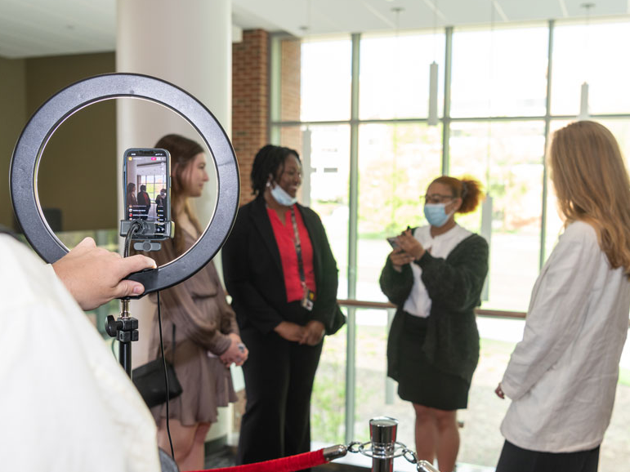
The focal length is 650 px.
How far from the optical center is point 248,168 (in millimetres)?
7813

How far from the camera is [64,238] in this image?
7805mm

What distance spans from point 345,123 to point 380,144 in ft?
1.74

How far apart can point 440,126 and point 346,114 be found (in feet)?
4.03

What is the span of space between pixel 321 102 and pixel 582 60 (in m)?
3.11

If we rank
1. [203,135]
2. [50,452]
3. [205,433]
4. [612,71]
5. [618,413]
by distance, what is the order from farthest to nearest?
[612,71]
[618,413]
[205,433]
[203,135]
[50,452]

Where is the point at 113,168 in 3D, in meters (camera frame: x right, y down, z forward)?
(-2.89, -0.97, 9.57)

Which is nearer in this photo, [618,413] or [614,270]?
[614,270]

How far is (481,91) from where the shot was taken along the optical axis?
7.55 meters

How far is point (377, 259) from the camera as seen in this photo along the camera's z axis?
7.96 metres

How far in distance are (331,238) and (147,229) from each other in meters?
7.15

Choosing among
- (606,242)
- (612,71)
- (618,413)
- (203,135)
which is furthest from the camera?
(612,71)

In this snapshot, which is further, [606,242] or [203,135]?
[606,242]

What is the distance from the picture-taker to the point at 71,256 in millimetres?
879

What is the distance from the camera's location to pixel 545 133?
7359mm

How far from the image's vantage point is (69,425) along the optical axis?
41 cm

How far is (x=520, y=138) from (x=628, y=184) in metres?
5.92

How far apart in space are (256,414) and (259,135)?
18.7 feet

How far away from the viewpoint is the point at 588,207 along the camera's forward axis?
1.79m

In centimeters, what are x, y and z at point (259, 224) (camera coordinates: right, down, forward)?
(-24, -5, 280)

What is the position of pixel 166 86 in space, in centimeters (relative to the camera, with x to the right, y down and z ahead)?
(-23, -23, 103)

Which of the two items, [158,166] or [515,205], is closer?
[158,166]

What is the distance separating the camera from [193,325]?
7.73ft
